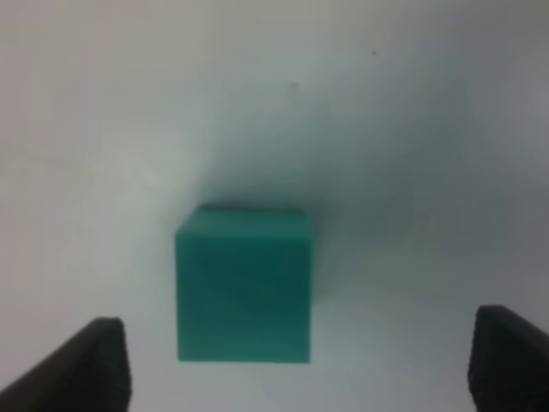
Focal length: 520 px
**Question:** With the gripper opened to 0.02 m, will the teal block near (244, 284) fit between the fingers?
**Answer:** Nope.

**Question:** If I'm looking through this camera, how far away is the teal block near (244, 284)? Reply in plain English.
**Answer:** Estimated at 0.153 m.

